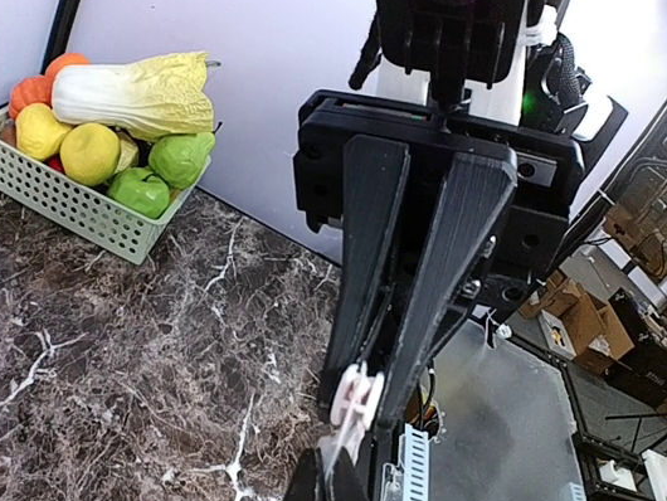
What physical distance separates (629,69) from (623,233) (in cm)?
29.3

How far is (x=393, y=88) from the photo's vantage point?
185 millimetres

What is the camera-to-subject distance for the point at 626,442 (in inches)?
93.71

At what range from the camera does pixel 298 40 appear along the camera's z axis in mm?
620

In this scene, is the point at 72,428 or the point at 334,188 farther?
the point at 72,428

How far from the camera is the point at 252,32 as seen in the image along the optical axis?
61.9 cm

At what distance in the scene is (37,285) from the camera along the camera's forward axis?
0.399m

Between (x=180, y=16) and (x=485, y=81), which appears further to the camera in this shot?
(x=180, y=16)

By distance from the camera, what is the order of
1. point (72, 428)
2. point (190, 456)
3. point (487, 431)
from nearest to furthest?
point (72, 428)
point (190, 456)
point (487, 431)

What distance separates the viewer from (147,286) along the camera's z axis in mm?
492

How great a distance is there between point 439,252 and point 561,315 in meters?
3.543

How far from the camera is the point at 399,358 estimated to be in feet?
0.330

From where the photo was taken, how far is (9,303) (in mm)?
362

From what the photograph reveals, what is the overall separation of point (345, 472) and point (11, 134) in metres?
0.585

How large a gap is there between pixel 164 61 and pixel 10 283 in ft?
1.025

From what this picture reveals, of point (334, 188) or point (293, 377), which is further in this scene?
point (293, 377)

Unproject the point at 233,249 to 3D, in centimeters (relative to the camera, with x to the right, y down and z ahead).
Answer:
(-14.8, -0.1, 63.0)

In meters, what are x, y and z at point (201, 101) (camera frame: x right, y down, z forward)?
(-0.149, -0.170, 0.457)

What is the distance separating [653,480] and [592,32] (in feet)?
2.974

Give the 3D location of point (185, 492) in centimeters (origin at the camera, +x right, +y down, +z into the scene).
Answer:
(-13.2, 22.3, 33.6)

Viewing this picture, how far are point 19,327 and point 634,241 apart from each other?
0.941 m

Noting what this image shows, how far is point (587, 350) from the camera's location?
2.795 meters

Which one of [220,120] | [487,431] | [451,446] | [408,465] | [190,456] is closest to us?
[190,456]
